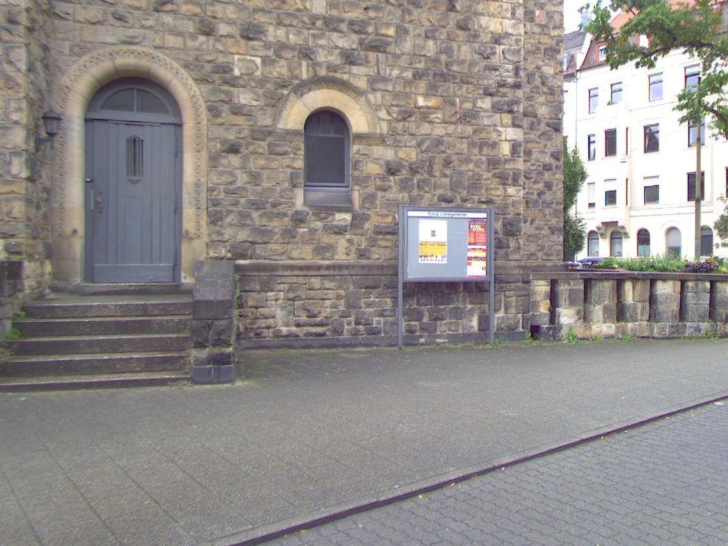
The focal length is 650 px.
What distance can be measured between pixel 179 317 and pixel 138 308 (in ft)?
1.80

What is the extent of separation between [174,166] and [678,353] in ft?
24.5

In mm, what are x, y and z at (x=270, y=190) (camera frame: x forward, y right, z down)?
(9391, -1288, -1121)

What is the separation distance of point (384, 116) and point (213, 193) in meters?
2.65

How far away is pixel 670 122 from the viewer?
43532mm

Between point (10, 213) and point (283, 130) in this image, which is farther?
point (283, 130)

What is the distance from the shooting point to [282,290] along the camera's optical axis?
367 inches

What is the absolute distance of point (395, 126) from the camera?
31.7ft

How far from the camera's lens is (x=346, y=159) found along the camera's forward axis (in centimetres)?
982

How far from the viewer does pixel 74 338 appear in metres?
7.39

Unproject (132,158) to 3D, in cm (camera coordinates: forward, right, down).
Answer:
(931, -312, -150)

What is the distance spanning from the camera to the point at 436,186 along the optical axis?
979 cm

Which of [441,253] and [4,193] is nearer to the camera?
[4,193]

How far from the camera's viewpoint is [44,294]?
28.3ft

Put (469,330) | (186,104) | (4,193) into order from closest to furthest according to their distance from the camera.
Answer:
1. (4,193)
2. (186,104)
3. (469,330)

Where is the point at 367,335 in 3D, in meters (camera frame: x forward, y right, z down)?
(9.54, 0.07, 0.87)

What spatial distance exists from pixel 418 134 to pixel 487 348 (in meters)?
3.24

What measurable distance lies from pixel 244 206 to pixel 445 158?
9.84ft

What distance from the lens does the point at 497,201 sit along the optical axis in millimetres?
9983

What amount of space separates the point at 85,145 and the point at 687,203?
139 feet

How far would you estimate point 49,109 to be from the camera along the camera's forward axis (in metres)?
8.81

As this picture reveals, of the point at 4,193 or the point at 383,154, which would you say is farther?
the point at 383,154

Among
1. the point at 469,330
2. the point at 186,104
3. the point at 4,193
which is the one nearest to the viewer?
the point at 4,193
